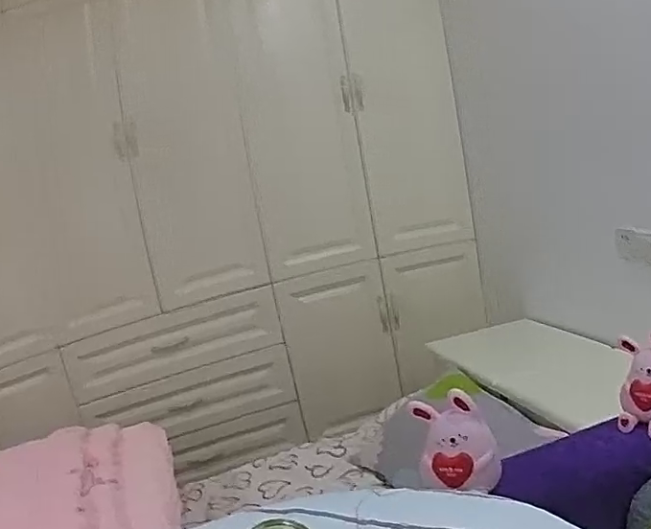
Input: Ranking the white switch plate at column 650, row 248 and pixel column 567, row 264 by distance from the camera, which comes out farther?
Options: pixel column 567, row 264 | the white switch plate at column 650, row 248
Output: pixel column 567, row 264
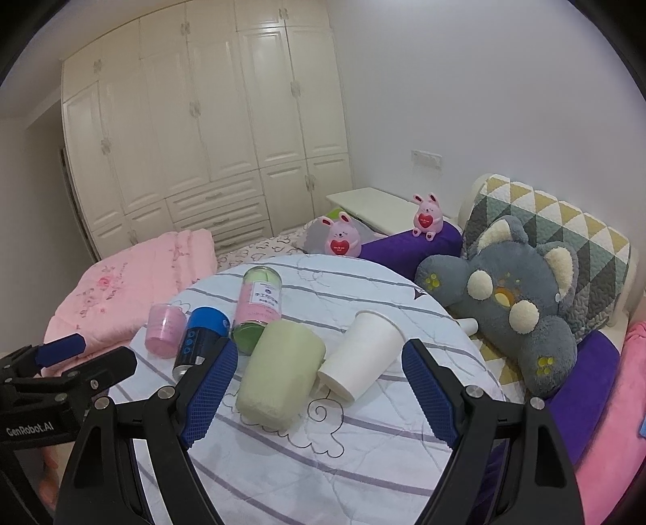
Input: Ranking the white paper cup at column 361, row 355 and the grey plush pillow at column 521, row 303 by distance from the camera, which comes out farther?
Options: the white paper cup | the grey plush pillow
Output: the grey plush pillow
